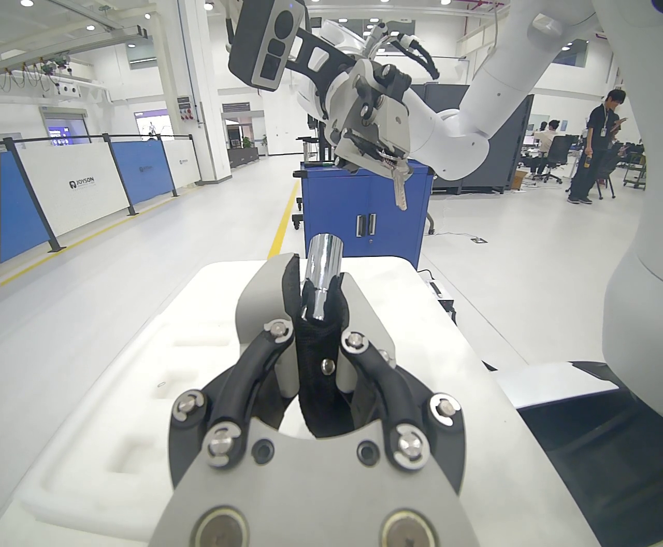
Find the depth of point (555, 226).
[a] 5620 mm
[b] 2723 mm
b
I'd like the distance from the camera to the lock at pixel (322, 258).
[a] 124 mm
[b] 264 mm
a
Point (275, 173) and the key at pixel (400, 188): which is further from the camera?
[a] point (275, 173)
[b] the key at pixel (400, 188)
a
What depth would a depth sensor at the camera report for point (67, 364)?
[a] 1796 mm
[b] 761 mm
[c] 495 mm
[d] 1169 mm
d
